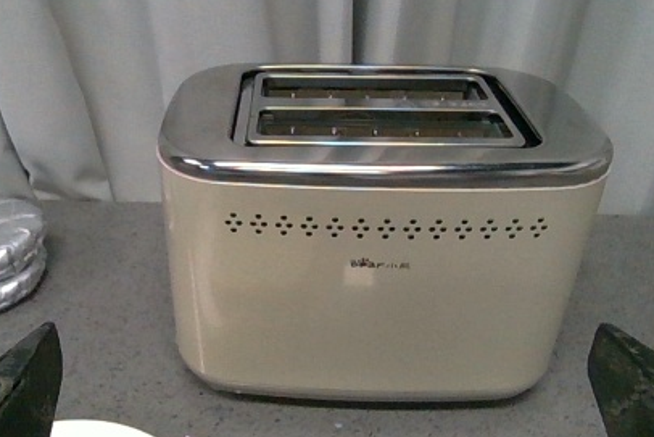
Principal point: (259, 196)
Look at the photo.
Question: What is the vector from the point where the gripper's fingertips close together to the toaster? Camera axes: x right, y up, z forward. Unit: metres.
Answer: [0.055, 0.000, 0.239]

